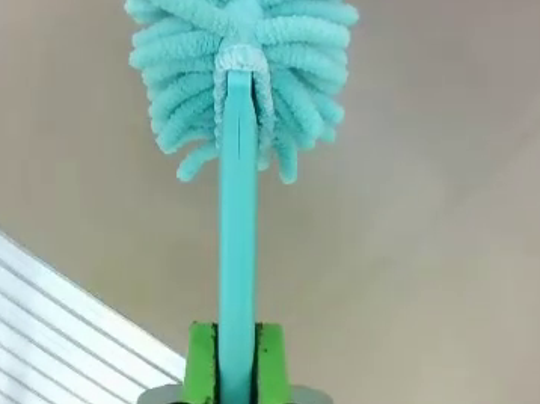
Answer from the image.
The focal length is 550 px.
<question>the camera and the surface at (11,377) more than 1.2 m apart?</question>
<answer>no</answer>
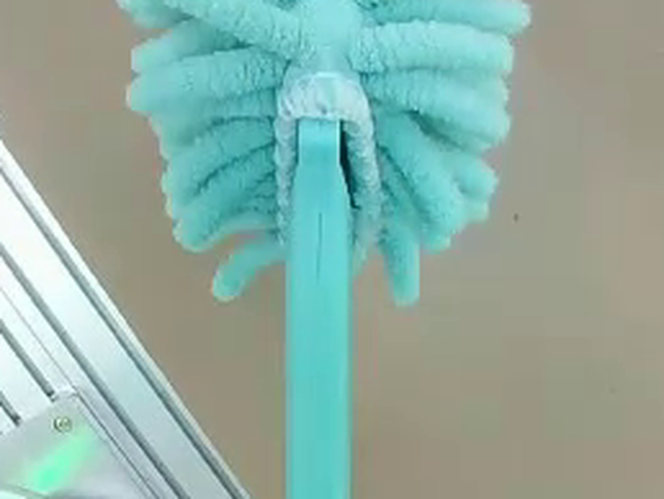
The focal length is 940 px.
<question>the camera and the surface at (325,140) more than 0.23 m apart?</question>
<answer>no</answer>
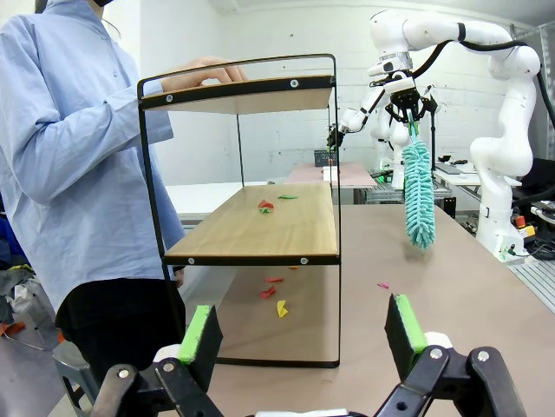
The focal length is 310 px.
<question>the camera and the surface at (415,264) more than 1 m apart?</question>
<answer>no</answer>
